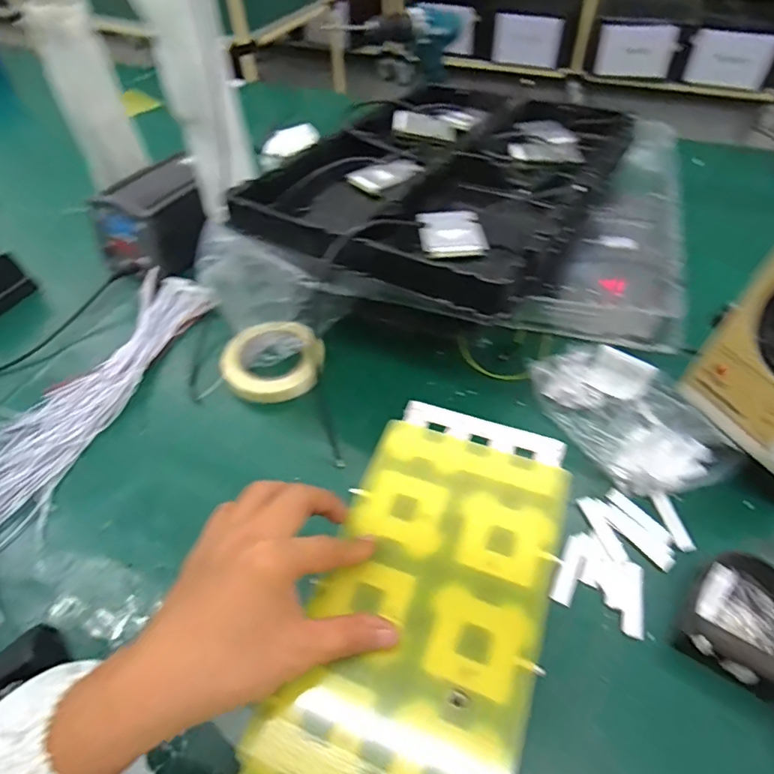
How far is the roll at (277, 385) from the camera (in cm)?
63.0
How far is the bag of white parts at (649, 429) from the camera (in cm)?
56.3
